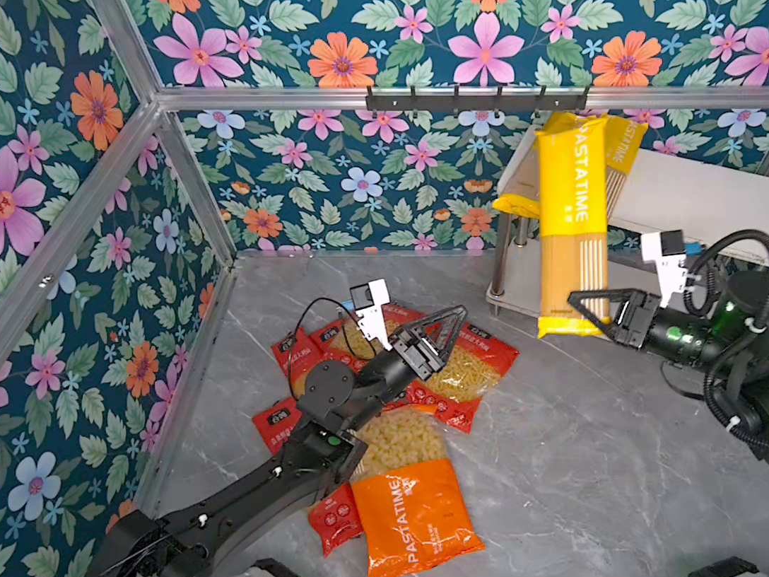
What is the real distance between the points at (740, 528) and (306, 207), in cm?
104.4
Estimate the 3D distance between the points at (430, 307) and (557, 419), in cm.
36.2
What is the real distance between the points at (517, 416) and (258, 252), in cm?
74.9
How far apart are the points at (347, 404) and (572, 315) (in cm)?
28.5
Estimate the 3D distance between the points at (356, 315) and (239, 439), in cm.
46.1
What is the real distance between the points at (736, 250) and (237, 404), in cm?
89.9
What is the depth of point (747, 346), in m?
0.507
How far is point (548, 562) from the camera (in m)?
0.817
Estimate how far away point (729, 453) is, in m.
0.920
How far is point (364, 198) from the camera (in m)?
1.149
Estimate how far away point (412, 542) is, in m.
0.799
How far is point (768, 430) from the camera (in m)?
0.490
